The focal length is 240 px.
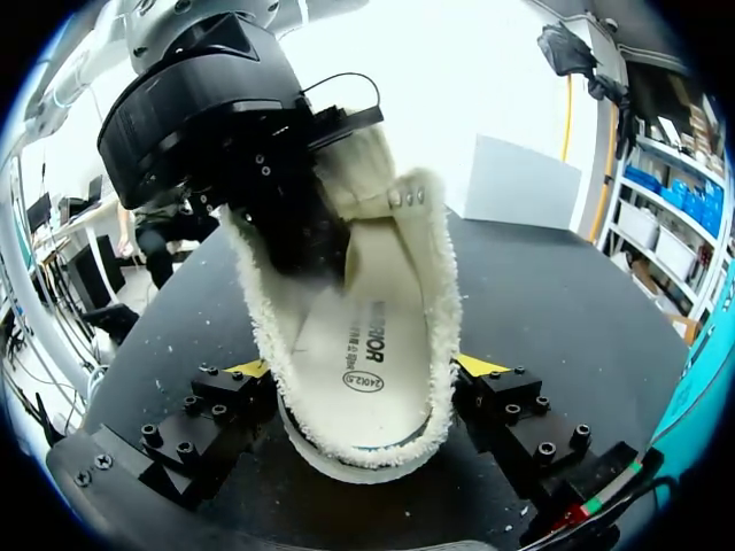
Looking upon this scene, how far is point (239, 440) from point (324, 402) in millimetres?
38

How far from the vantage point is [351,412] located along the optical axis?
83mm

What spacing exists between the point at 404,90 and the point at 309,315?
1.426 meters

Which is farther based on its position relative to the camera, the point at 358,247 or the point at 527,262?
the point at 527,262

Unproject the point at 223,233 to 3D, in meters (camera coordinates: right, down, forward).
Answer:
(-0.201, -0.054, 0.287)

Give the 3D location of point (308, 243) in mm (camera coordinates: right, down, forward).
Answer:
(-37, -17, 139)

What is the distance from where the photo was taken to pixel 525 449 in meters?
0.040

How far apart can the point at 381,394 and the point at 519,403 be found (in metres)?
0.055

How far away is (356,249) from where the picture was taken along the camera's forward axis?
15.6cm

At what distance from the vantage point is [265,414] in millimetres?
81

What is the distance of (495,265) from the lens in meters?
0.244

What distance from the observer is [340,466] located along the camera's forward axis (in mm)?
69

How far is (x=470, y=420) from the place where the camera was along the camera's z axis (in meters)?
0.075

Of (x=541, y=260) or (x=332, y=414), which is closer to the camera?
(x=332, y=414)

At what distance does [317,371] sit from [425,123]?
145.6 centimetres

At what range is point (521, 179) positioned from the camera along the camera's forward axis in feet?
1.094

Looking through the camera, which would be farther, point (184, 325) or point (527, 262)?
point (527, 262)

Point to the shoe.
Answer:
(442, 288)
